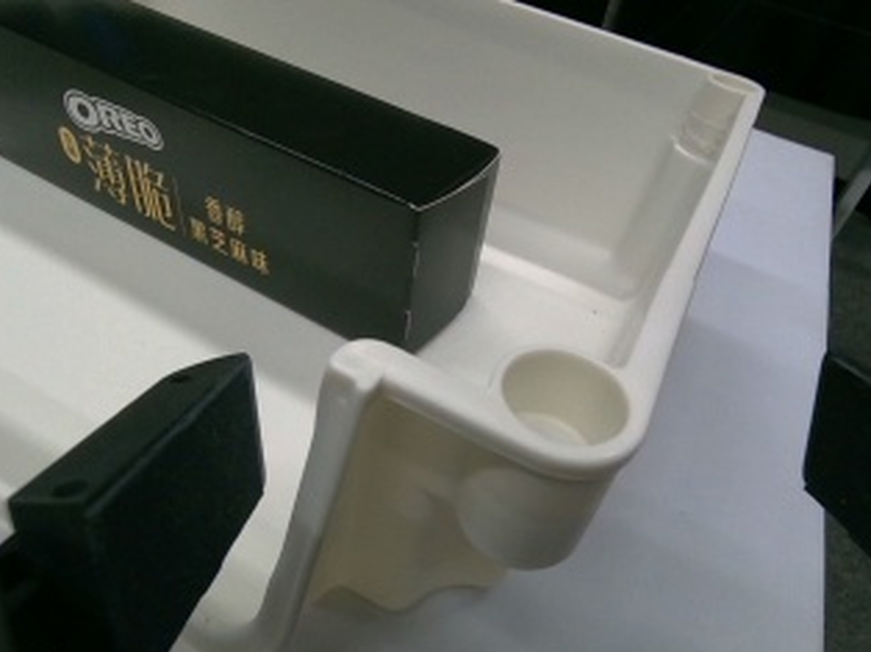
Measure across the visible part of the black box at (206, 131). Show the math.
True size ≈ 6.8 cm
Endpoints: (163, 240), (240, 47)
Apparent size = √((240 − 163)² + (240 − 47)²) = 208 px
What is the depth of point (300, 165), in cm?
15.5
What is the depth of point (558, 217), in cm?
25.3
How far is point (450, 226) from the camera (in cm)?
16.4
